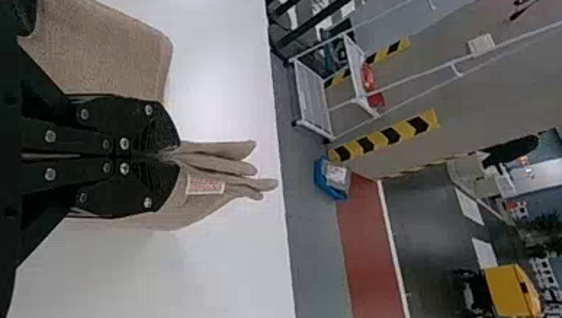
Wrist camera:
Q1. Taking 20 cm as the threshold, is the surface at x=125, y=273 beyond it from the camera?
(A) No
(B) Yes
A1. B

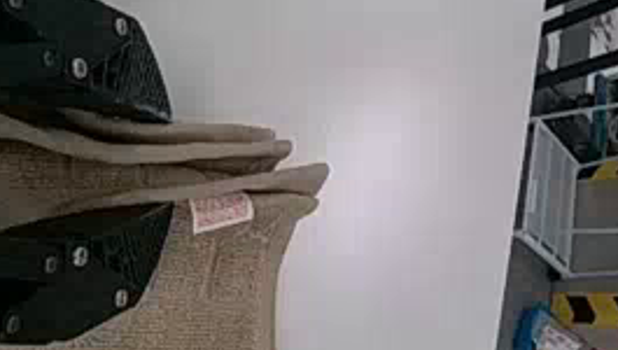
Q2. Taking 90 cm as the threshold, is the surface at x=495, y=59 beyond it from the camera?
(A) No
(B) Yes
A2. A

